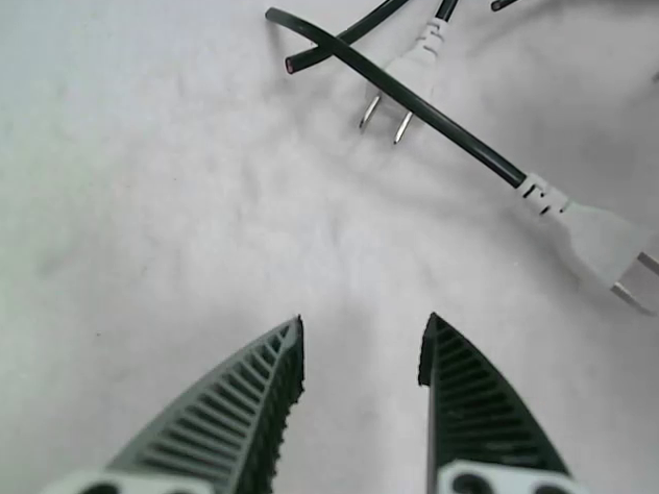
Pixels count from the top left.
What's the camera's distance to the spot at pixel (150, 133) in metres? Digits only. 0.160
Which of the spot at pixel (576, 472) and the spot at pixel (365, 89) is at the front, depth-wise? spot at pixel (576, 472)
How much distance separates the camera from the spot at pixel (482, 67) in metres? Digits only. 0.148
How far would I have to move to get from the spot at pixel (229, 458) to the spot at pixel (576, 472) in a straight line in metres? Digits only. 0.096
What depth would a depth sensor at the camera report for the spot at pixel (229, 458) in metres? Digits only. 0.079
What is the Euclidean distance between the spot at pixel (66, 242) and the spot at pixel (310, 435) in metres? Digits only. 0.101
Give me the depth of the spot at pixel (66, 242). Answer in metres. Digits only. 0.157
